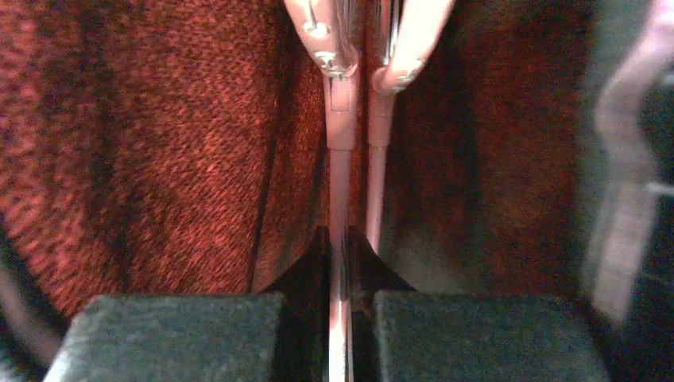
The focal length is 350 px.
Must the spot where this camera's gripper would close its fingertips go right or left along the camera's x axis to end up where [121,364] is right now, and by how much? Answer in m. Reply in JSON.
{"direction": "left", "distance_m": 0.018}

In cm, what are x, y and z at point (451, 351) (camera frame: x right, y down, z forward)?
(1.0, 1.4, 3.1)

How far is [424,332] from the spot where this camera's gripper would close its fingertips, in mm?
118

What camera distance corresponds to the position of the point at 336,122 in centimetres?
10.0

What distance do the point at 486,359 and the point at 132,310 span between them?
3.3cm

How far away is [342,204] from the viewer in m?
0.12

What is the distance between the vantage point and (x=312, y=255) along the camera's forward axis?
0.11m

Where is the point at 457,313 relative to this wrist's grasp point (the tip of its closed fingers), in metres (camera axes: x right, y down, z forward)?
(0.013, -0.004, -0.117)

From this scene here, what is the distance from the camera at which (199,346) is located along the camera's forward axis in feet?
0.10

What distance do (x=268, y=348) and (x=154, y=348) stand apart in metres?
0.01

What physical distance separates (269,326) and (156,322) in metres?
0.01

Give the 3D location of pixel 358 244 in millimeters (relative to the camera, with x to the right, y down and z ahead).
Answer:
(5, 16, 115)

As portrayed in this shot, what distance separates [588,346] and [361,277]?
61mm

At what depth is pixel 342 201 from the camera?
4.73 inches

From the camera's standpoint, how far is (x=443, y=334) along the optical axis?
32 millimetres

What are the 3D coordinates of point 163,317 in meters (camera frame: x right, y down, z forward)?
(-0.017, 0.011, 0.033)

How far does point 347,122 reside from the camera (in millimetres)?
100

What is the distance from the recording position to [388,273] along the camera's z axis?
9.2 cm

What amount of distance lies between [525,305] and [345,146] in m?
0.08

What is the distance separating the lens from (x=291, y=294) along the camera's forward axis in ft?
0.25
